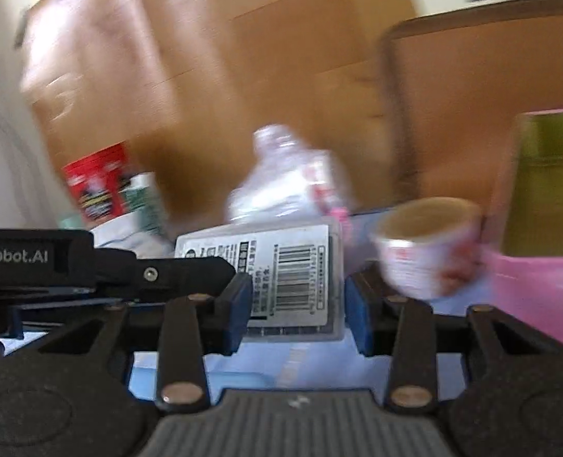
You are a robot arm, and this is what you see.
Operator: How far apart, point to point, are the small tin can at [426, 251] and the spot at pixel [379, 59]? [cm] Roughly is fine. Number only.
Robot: 31
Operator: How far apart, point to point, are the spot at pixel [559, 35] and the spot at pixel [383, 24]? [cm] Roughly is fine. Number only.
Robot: 24
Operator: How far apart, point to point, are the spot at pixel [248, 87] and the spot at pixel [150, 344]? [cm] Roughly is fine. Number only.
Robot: 53
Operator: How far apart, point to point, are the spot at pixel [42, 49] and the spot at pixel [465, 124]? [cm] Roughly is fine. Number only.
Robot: 77
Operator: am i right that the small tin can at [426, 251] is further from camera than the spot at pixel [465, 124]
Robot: no
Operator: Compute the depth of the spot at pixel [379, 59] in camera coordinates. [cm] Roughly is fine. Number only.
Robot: 46
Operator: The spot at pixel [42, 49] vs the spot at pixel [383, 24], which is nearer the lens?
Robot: spot at pixel [383, 24]
